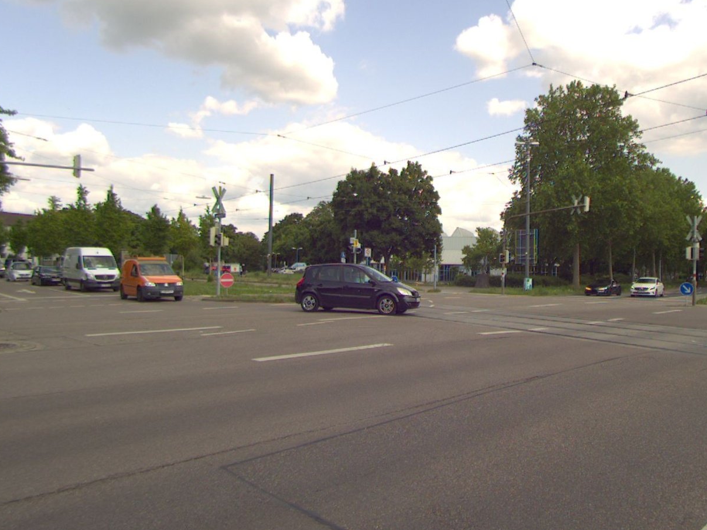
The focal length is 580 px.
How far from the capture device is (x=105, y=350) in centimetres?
935

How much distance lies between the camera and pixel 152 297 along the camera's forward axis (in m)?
24.7

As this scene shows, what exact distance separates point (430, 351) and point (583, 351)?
2.65 m

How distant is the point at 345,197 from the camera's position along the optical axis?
60.4 m

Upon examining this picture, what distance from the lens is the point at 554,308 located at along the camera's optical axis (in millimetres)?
20529

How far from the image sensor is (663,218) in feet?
223

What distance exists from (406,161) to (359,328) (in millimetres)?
51981

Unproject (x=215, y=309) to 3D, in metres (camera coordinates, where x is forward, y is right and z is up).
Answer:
(18.26, -4.21, -1.32)

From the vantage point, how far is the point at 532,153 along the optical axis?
50.0 m

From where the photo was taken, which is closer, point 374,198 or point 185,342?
point 185,342

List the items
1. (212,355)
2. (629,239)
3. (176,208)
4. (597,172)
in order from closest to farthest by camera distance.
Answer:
(212,355), (597,172), (176,208), (629,239)

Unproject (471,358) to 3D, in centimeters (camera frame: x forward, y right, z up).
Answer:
(885, 184, -139)

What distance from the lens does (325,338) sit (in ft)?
36.4

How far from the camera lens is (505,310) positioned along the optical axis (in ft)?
63.3

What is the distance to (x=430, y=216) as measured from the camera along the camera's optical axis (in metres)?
59.0

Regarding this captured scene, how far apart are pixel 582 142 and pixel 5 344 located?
47653 millimetres

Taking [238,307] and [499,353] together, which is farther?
[238,307]

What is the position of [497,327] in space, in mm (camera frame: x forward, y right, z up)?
(13481, 3433, -1418)

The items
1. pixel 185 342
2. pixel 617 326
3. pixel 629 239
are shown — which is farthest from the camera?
pixel 629 239

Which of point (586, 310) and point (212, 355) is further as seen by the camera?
point (586, 310)

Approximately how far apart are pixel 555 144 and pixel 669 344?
4210 centimetres

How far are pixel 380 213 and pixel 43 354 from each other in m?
49.8

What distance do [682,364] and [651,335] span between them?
4.33 meters
